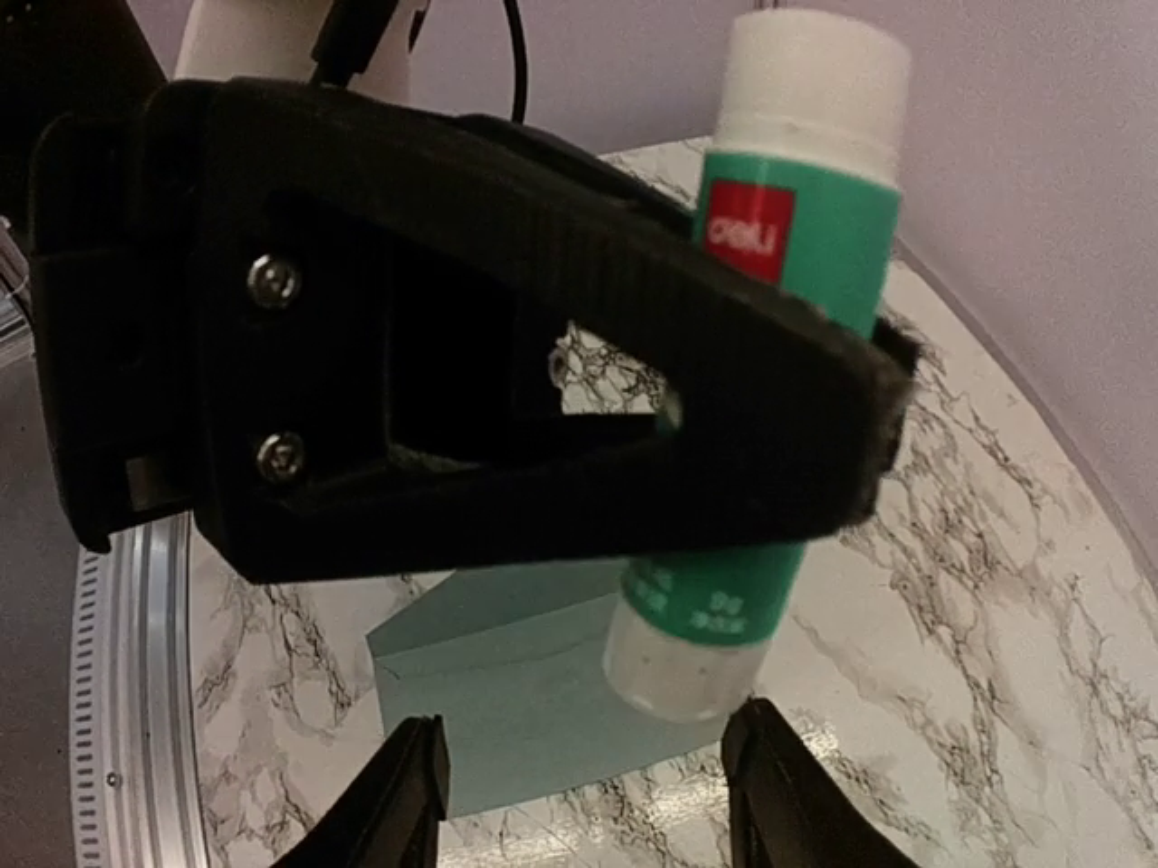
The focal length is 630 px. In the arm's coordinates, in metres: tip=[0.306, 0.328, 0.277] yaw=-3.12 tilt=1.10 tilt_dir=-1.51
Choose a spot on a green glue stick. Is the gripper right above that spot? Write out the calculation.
Green glue stick: at (798, 190)
Going straight down, the gripper lands at: (601, 808)
Offset right in the picture ≈ 0.024 m
Offset up in the picture ≈ 0.028 m
Picture right, in the arm's axes = (cos(yaw), sin(yaw)) = (cos(-3.12), sin(-3.12)) = (-1.000, -0.022)
Picture up, in the arm's axes = (-sin(yaw), cos(yaw)) = (0.022, -1.000)
Move = offset right × picture right + offset up × picture up = 0.024 × (-1.000, -0.022) + 0.028 × (0.022, -1.000) = (-0.023, -0.029) m
Goal = tip + move = (0.306, 0.328) + (-0.023, -0.029) = (0.283, 0.299) m
Distance to move = √((-0.023)² + (-0.029)²) = 0.037 m
Lined up (within 0.02 m)? 0.037 ≥ 0.02, so no
